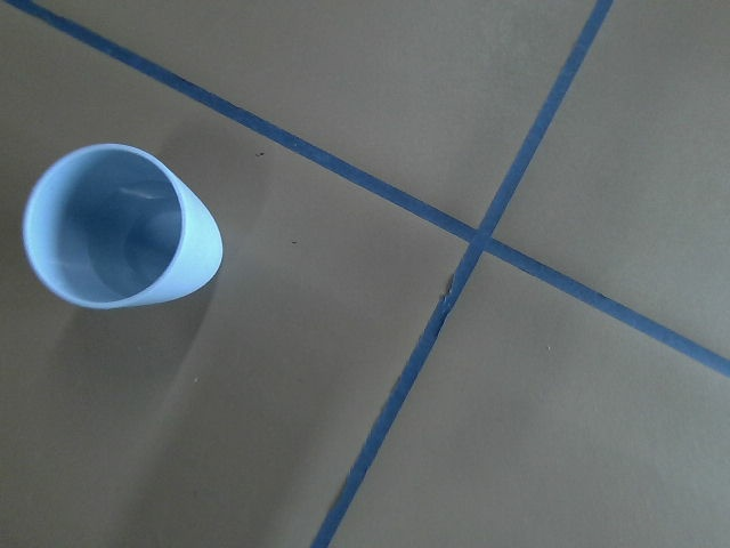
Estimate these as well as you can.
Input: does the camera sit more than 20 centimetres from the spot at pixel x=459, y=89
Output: Yes
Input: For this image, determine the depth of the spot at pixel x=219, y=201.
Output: Approx. 35.6 centimetres
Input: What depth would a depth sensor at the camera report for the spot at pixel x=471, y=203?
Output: Approx. 35.4 centimetres
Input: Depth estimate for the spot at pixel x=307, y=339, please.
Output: Approx. 34.8 centimetres
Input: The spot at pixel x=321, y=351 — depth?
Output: Approx. 34.7 centimetres
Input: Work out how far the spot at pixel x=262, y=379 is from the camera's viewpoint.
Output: Approx. 34.6 centimetres
